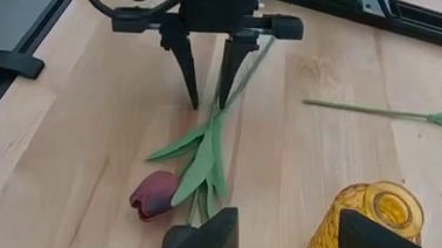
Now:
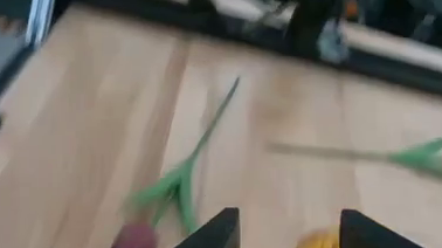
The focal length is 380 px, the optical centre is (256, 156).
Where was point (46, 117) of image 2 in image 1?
[84, 65]
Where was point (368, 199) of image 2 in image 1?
[405, 158]
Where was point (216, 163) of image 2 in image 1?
[252, 115]
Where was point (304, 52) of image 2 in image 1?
[343, 6]
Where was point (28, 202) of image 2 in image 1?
[70, 146]
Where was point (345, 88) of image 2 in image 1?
[384, 47]
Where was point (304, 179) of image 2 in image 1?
[340, 135]
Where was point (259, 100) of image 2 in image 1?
[295, 54]
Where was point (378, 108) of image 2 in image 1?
[418, 67]
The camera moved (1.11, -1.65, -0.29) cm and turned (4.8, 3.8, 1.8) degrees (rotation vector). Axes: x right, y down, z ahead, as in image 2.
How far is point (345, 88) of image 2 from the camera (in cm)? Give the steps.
In image 1: (384, 47)
Lens distortion: small
With the camera's turn undone = (384, 47) rotated by (-4.8, -3.8, -1.8) degrees = (351, 79)
Parallax in y = 79 - 88 = -9 px, too small to triangulate
Depth ≈ 61.1 cm
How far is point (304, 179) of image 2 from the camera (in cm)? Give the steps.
In image 1: (340, 135)
Lens distortion: small
With the camera's turn undone = (340, 135) rotated by (-4.8, -3.8, -1.8) degrees = (314, 165)
Parallax in y = 165 - 179 = -14 px
Pixels from centre = 165 - 156 = 9 px
Depth = (focal length * move down - pixels from centre * move ahead) / parallax = (380 * (-1.65) - 9 * (-0.29)) / (-14) = (-627 - (-2.61)) / (-14) = -624.39 / (-14) = 44.6 cm
